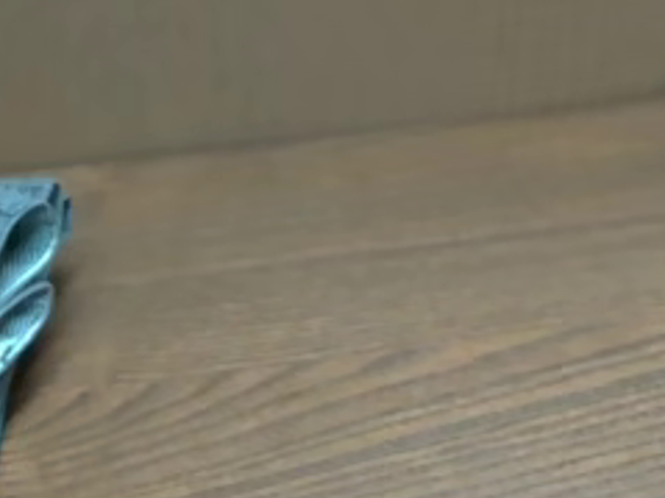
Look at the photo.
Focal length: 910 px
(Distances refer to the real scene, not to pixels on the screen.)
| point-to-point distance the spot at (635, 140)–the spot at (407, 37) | 16 centimetres |
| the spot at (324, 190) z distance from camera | 55 centimetres |
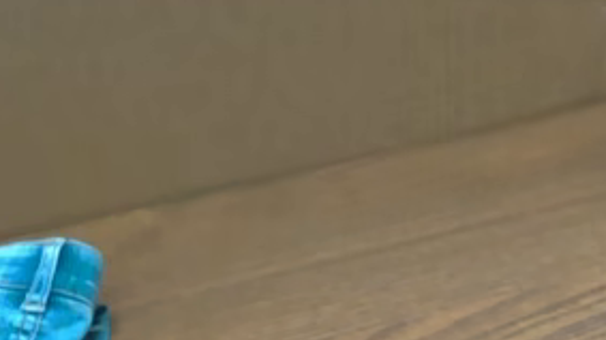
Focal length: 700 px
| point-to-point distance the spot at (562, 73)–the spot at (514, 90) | 5 centimetres |
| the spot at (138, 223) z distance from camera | 60 centimetres |
